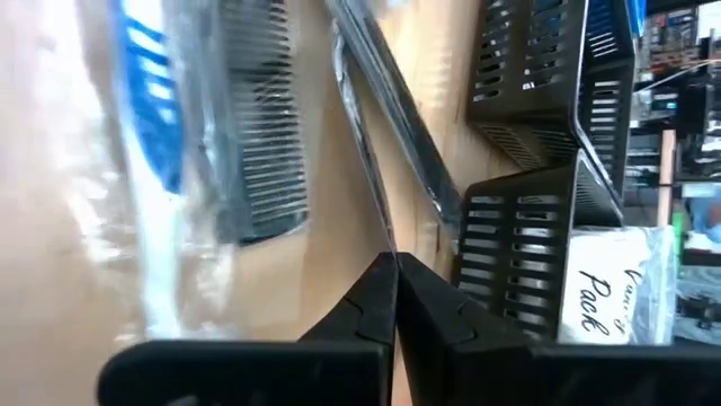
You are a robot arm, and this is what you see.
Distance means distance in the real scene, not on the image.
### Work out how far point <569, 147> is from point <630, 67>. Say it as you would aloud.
Sixteen centimetres

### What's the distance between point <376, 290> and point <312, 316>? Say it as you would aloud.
Five centimetres

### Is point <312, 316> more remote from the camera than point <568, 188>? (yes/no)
No

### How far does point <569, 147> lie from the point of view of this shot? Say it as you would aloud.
Seventeen centimetres

